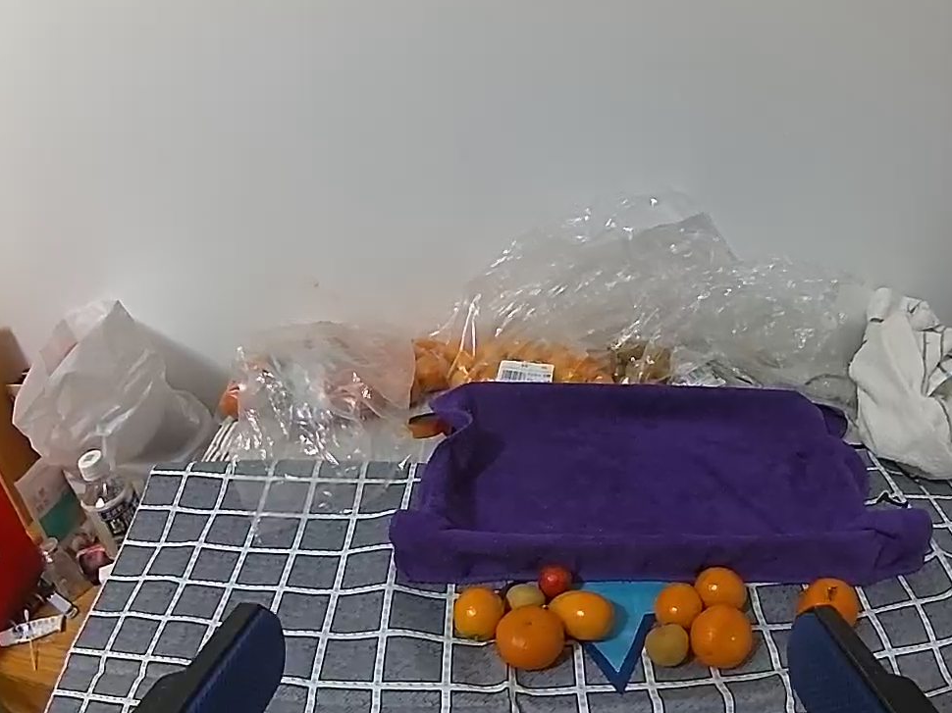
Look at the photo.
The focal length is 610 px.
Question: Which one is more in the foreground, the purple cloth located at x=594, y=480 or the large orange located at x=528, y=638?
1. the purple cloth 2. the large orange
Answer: 2

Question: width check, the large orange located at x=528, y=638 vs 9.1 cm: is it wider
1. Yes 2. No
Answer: 2

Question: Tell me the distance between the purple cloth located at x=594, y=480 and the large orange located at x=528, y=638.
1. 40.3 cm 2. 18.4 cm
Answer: 2

